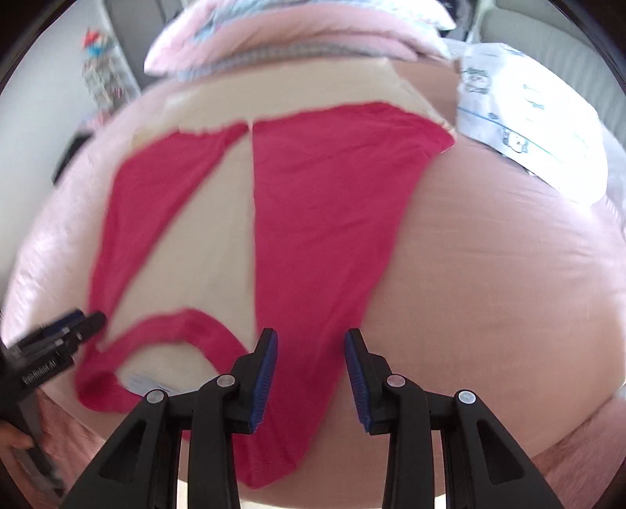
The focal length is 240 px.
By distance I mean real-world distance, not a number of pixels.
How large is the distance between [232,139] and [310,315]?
237mm

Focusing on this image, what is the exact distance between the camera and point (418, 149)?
0.651 ft

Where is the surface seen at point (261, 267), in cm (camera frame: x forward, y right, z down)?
(16.4, -3.6, -0.3)

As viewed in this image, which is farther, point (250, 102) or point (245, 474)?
point (250, 102)

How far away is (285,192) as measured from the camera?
19.3 centimetres

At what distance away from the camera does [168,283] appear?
0.17 metres

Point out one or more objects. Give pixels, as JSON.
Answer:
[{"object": "white label", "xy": [150, 385]}, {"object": "white printed pillow", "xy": [527, 117]}]

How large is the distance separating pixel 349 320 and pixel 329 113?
24.5 centimetres

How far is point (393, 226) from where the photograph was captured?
0.17 m

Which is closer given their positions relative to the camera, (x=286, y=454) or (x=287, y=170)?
(x=286, y=454)

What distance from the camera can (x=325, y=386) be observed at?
124 millimetres

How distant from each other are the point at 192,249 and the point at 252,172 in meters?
0.09

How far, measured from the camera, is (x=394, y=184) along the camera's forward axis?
0.18 m

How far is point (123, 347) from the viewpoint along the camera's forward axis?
147 millimetres

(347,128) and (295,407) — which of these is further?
(347,128)

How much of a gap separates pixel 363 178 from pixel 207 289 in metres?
0.15

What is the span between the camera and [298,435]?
0.367ft

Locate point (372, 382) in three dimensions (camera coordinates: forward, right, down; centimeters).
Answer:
(7.7, 2.0, 3.8)
